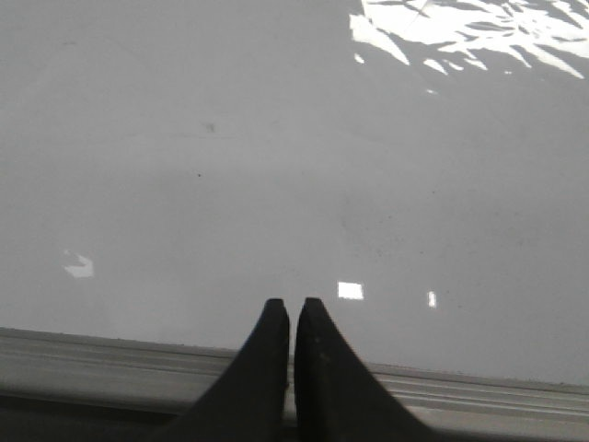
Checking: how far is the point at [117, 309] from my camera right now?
14.9 centimeters

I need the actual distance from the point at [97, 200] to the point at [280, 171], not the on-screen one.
6.2 centimeters

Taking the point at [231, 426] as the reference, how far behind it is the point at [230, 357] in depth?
8.5 centimeters

